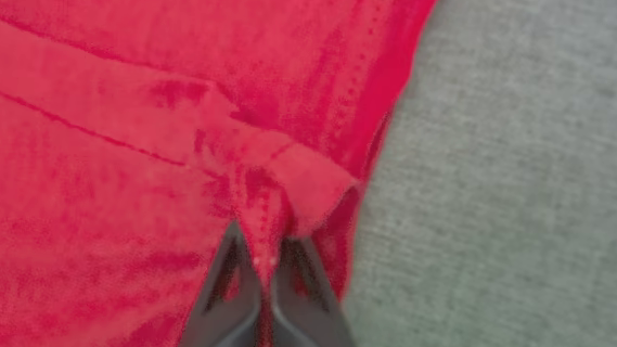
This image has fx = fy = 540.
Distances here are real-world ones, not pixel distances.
**dist the spot at (526, 149) to the spot at (101, 265)? Roughly is fine.**
about 9 centimeters

**dist the spot at (587, 346) to the spot at (478, 49)? Roughly is fine.**
about 6 centimeters

**dist the spot at (304, 65) to the spot at (60, 1)? Roughly is fine.**
about 6 centimeters

